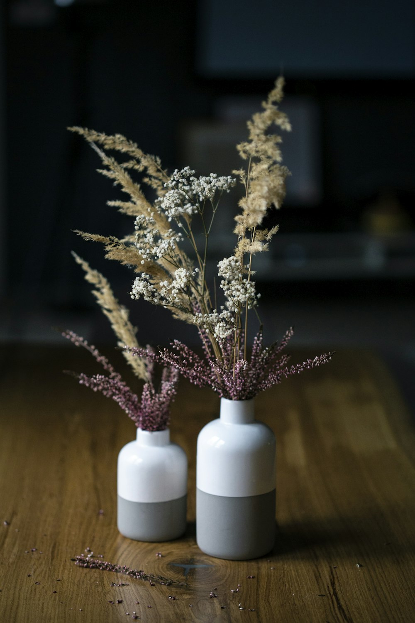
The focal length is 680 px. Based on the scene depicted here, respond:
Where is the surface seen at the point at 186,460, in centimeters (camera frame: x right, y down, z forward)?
(-3, 22, 100)

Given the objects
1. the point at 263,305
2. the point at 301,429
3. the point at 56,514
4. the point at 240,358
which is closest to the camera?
the point at 240,358

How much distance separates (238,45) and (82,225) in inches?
78.5

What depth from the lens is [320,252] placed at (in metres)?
5.43

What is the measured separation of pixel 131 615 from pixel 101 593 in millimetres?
67

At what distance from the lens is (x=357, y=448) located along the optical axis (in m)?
1.41

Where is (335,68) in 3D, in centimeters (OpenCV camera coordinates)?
(108, -204, 573)

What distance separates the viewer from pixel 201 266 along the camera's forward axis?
3.18ft

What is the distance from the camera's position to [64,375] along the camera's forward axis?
184cm

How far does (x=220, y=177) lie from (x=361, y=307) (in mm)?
4879

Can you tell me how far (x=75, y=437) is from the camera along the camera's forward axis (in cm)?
143

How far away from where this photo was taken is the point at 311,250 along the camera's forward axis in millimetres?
5430

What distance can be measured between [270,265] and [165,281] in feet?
14.7

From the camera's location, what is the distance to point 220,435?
0.94 meters

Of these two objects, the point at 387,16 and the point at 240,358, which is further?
the point at 387,16

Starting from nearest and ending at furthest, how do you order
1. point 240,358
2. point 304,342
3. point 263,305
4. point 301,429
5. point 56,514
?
point 240,358 < point 56,514 < point 301,429 < point 304,342 < point 263,305

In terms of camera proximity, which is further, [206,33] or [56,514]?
[206,33]

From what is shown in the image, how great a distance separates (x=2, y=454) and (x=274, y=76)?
5030 mm

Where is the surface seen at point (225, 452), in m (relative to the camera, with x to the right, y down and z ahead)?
(0.02, 0.19, 0.93)

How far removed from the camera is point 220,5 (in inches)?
221

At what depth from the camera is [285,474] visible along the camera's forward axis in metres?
1.29

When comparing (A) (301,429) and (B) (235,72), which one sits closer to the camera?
(A) (301,429)

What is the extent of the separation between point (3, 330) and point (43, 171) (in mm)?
1589
